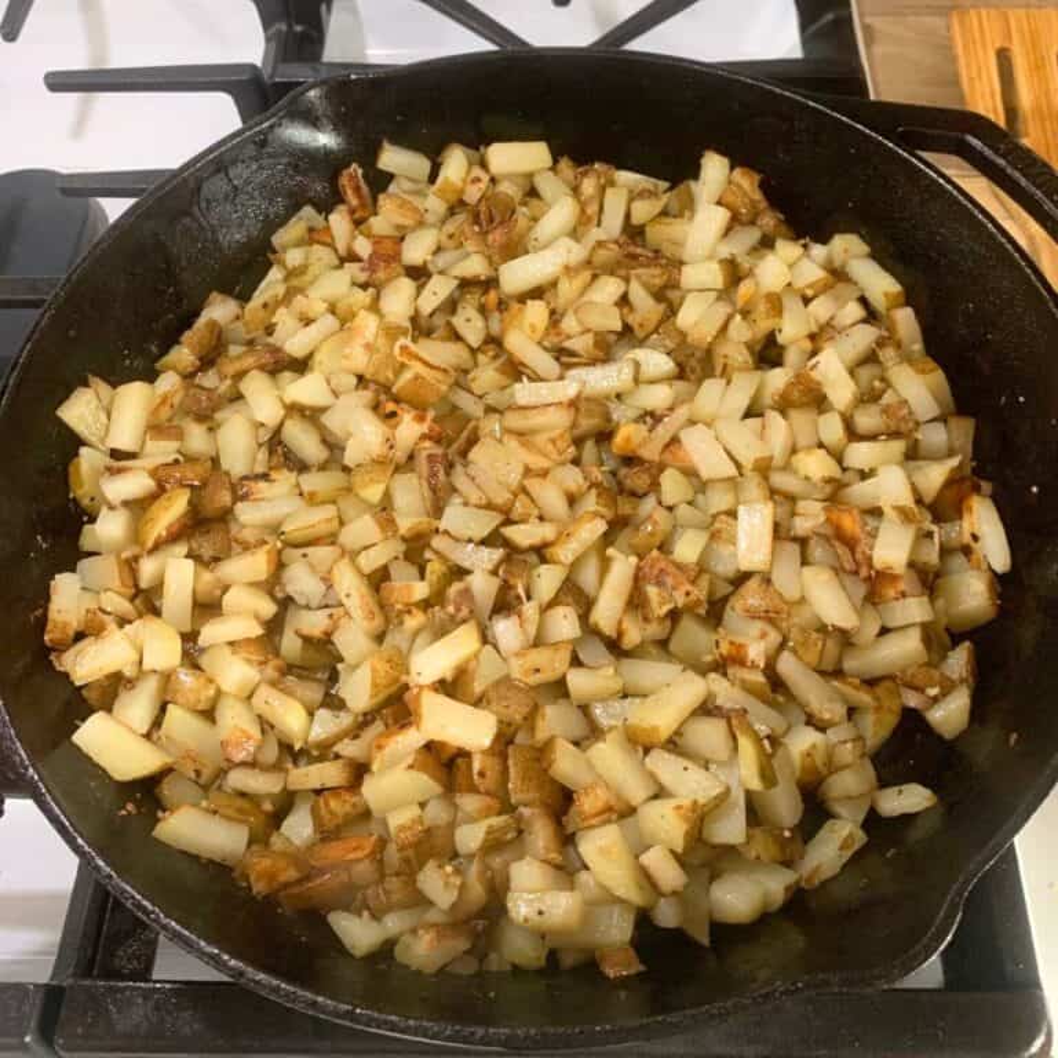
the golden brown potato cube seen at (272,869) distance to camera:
21.4in
